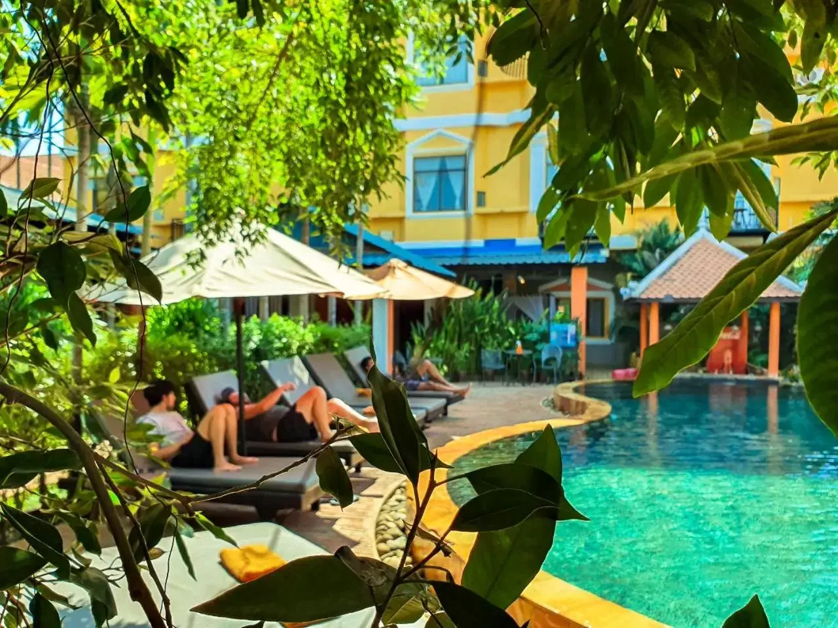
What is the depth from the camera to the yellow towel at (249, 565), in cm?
234.8
